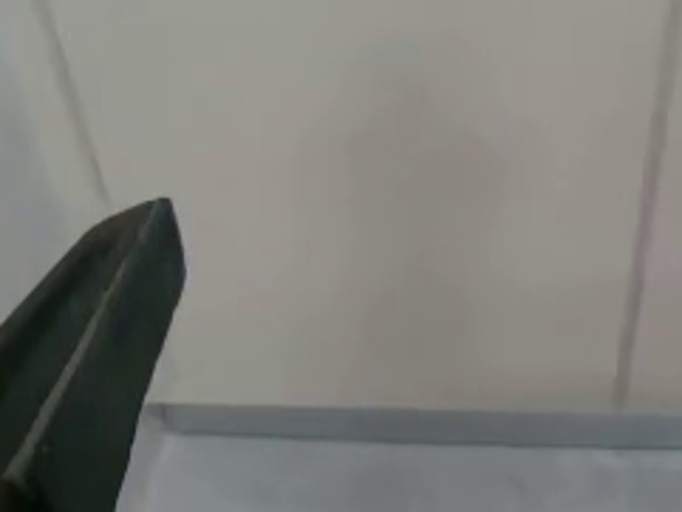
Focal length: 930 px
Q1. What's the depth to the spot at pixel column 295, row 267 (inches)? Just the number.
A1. 28.8

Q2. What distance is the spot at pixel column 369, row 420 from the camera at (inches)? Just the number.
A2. 36.3

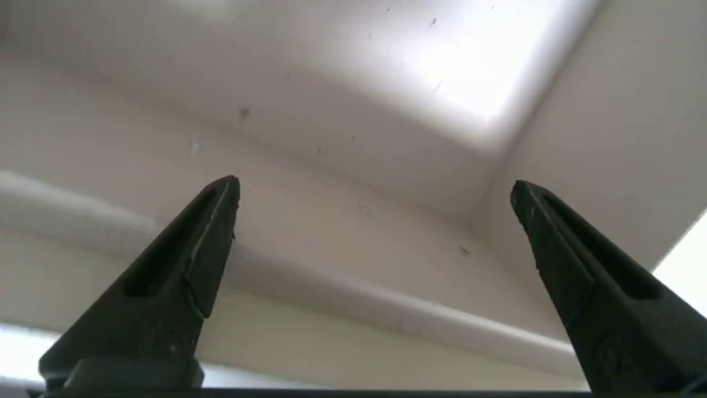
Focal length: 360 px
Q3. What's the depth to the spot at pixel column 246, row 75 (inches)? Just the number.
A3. 9.2

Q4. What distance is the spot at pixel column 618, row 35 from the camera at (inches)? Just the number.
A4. 8.4

